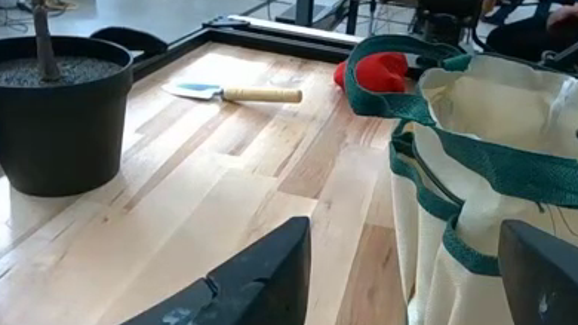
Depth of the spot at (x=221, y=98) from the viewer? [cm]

That's 61.2 centimetres.

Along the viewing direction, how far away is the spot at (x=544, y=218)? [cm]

Its depth is about 18.7 centimetres.

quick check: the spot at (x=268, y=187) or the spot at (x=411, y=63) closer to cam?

The spot at (x=268, y=187) sits closer.

